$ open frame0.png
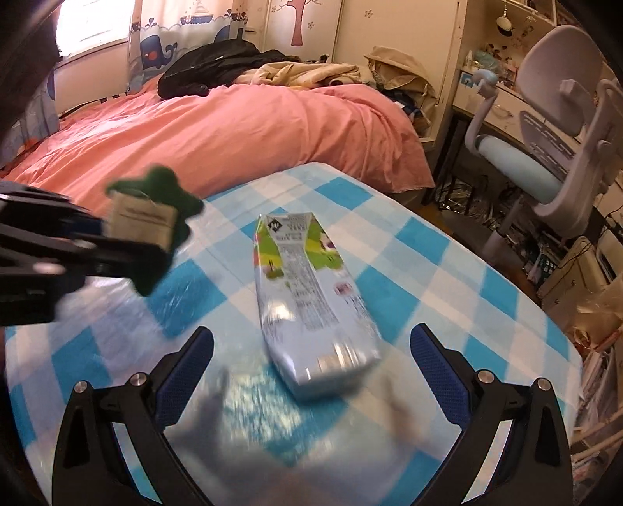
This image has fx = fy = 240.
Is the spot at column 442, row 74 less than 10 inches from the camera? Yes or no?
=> No
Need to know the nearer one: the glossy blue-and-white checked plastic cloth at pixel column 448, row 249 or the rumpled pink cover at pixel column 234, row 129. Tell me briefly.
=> The glossy blue-and-white checked plastic cloth, by the look of it.
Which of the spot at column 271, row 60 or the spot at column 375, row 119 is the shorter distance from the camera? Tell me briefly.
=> It's the spot at column 375, row 119.
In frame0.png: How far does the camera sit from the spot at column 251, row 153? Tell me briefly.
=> Estimated at 11.1 inches.
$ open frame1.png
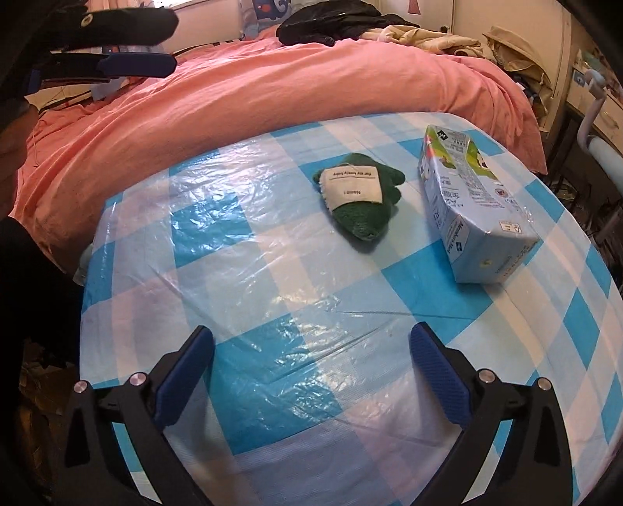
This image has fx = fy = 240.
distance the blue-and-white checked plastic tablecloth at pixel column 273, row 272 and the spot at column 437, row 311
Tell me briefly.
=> ~3.7 inches
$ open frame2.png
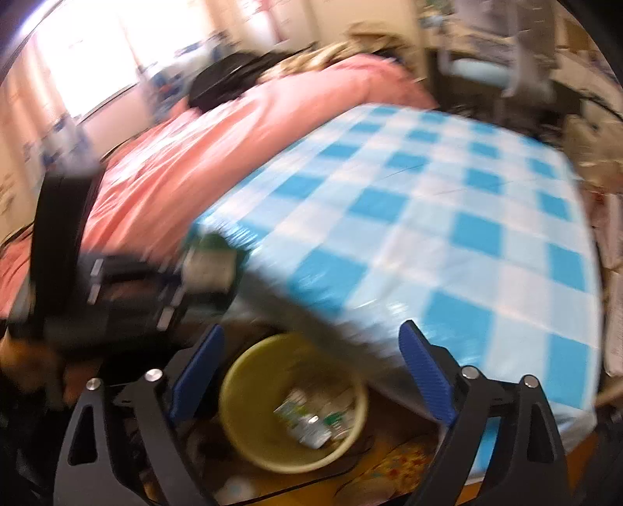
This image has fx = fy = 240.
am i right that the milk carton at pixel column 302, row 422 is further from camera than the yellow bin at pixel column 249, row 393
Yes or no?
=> Yes
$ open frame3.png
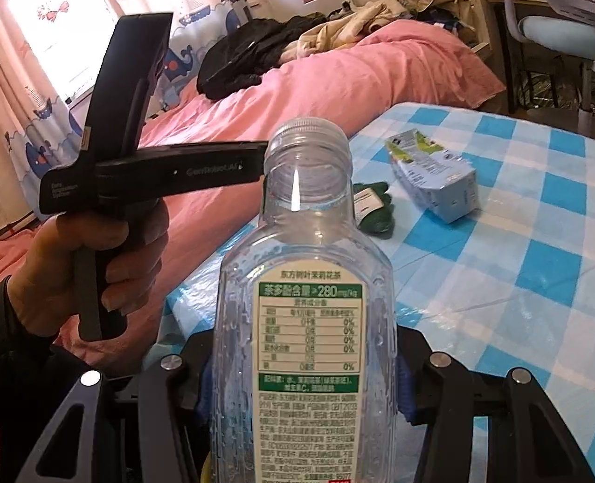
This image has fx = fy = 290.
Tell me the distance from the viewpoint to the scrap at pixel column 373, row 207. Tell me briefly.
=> I'd estimate 10.6 inches.
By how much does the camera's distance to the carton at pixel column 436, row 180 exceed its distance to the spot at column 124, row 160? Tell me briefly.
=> Estimated 4.9 inches.
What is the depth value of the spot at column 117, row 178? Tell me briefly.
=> It's about 4.2 inches away.
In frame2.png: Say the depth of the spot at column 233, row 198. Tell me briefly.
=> Roughly 12.6 inches from the viewpoint.
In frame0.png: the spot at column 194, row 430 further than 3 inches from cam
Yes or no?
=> Yes
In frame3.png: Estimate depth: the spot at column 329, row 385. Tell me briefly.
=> It's about 2.8 inches away.
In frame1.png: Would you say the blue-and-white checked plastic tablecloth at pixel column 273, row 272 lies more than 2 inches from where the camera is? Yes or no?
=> Yes
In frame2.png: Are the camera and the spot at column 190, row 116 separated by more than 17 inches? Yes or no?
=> Yes
